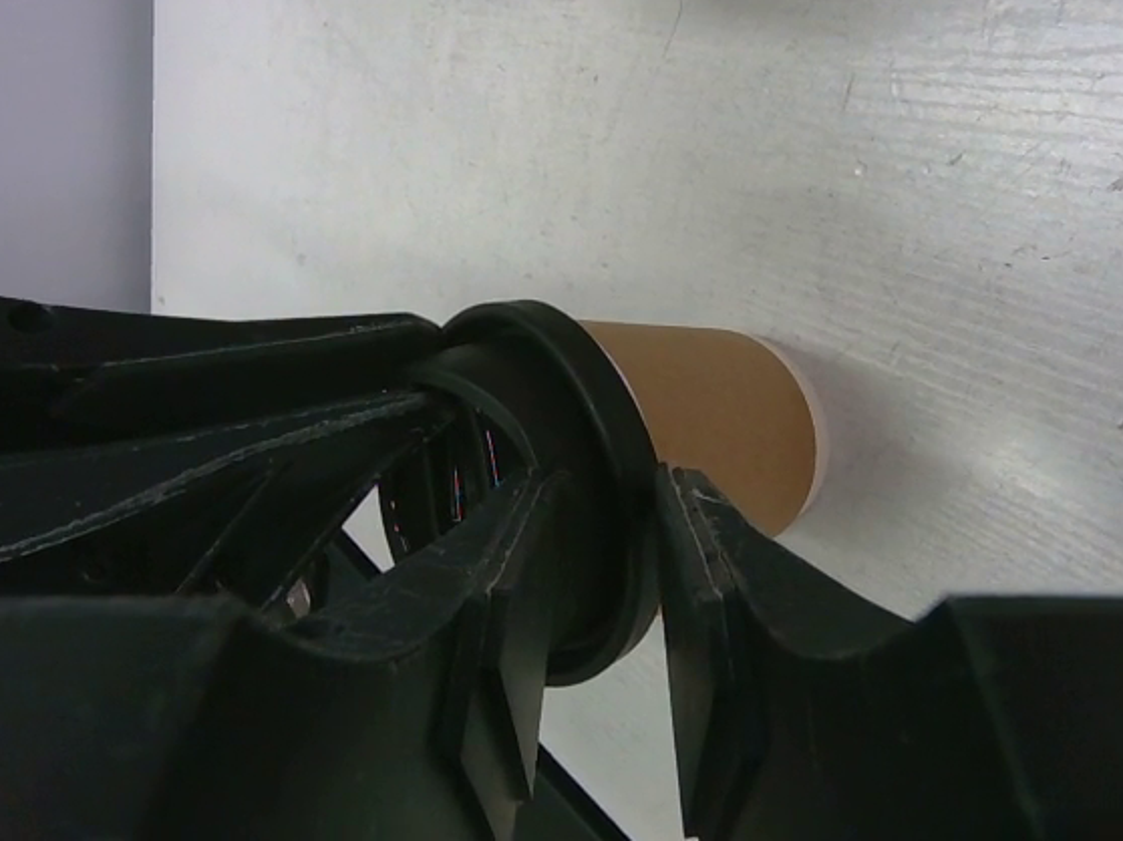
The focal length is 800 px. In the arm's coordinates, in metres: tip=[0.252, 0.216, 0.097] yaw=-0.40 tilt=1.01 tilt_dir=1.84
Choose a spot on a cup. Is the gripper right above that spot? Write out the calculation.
Cup: at (729, 409)
Spot straight below the gripper: (601, 453)
Offset right in the picture ≈ -0.006 m (measured in the arm's xy plane; from this camera angle, the point appears right of the landing spot)
Offset up in the picture ≈ 0.001 m
Picture right, in the arm's axes = (cos(yaw), sin(yaw)) = (cos(-0.40), sin(-0.40)) = (0.921, -0.389)
Picture up, in the arm's axes = (-sin(yaw), cos(yaw)) = (0.389, 0.921)
Move = offset right × picture right + offset up × picture up = -0.006 × (0.921, -0.389) + 0.001 × (0.389, 0.921) = (-0.005, 0.003) m
New position = tip + move = (0.252, 0.216) + (-0.005, 0.003) = (0.247, 0.219) m
Distance to move = √((-0.005)² + 0.003²) = 0.006 m
Lined up (within 0.02 m)? 0.006 < 0.02, so yes
